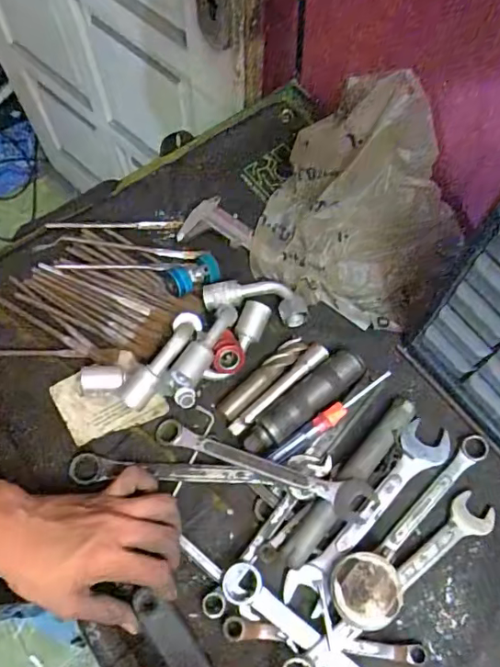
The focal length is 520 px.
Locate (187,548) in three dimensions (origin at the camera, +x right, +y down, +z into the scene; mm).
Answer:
(-53, 183, 445)

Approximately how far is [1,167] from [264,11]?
118.0 cm

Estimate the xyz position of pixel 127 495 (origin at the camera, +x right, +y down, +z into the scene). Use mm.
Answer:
(-100, 132, 425)

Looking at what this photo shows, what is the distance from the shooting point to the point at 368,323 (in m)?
0.518

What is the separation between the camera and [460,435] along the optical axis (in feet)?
1.578

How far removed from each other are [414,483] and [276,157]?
1.244 feet

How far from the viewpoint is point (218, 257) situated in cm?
56.6

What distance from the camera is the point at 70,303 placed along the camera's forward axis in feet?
1.738

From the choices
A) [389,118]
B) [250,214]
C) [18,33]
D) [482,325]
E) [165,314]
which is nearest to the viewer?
[482,325]

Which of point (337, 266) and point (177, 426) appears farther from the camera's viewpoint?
point (337, 266)

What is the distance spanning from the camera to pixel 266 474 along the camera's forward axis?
45.1cm

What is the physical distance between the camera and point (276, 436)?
0.467 meters

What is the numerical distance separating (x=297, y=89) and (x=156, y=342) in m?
0.345

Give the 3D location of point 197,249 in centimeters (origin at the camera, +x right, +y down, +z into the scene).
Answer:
(-5.7, -9.1, 56.3)

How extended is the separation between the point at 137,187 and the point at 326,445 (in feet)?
1.123

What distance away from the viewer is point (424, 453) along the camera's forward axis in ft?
1.561

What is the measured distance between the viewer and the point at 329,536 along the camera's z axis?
450 millimetres

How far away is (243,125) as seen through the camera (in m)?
0.612

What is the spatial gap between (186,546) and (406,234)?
0.358 metres

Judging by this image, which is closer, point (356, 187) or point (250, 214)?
point (356, 187)

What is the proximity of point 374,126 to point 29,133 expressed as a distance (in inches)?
50.31

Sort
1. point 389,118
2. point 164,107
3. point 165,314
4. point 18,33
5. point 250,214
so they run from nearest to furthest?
point 389,118
point 165,314
point 250,214
point 164,107
point 18,33
